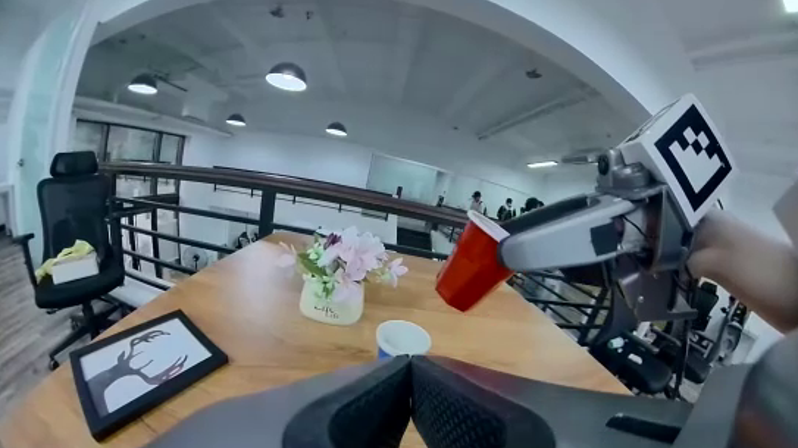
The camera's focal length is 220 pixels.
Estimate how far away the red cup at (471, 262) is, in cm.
18.0
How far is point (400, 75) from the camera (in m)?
3.64
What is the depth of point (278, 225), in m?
1.02
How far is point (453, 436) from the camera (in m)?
0.07
